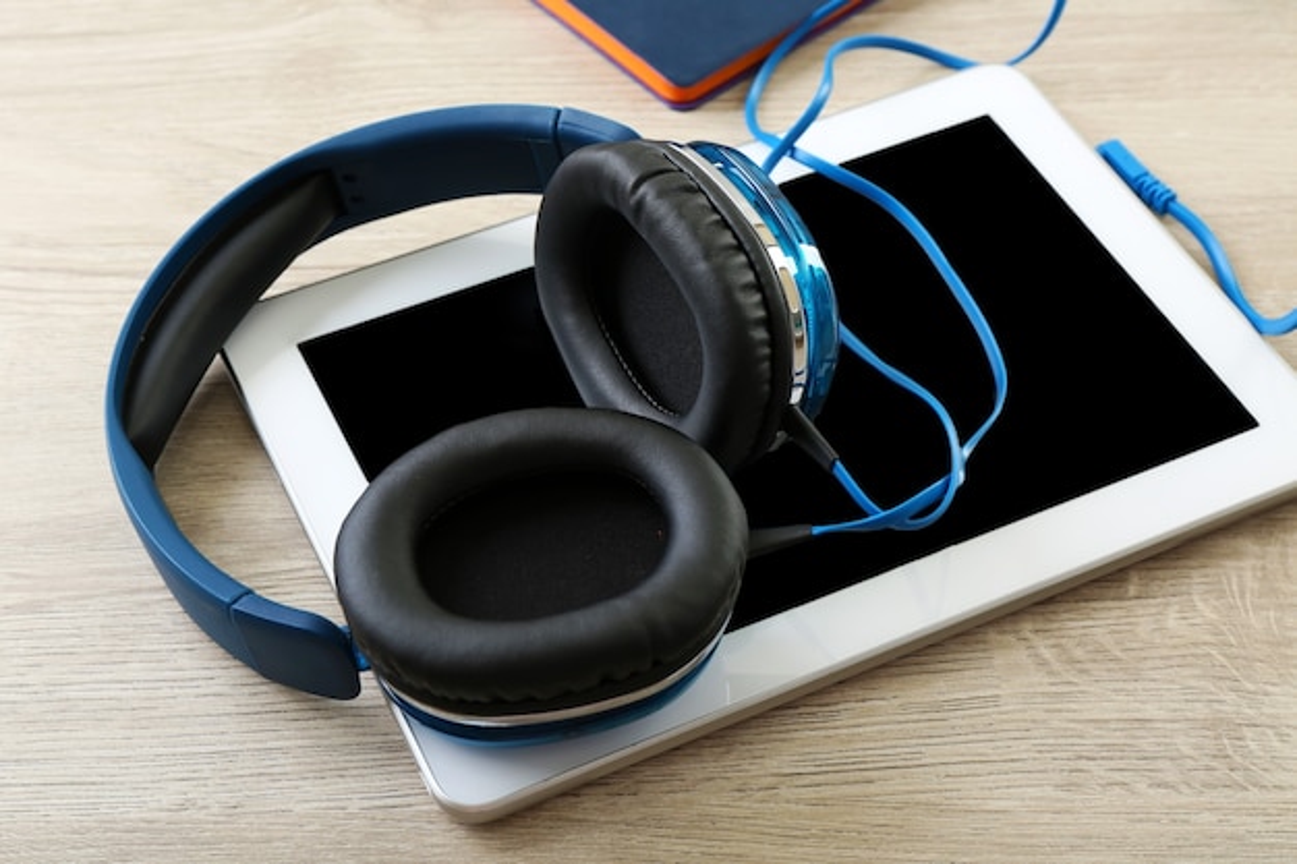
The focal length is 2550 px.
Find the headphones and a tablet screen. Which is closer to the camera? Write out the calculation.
Headphones: at (516, 492), depth ≈ 53.2 cm
Tablet screen: at (906, 318), depth ≈ 61.5 cm
Compare the depths: 53.2 < 61.5
Closer to the camera: headphones
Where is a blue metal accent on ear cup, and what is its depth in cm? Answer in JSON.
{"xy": [790, 272], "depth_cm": 53.7}
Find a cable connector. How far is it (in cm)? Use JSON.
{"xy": [1138, 177], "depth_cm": 65.2}
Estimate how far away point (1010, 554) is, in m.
0.569
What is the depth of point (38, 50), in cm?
68.6
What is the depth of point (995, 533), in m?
0.573
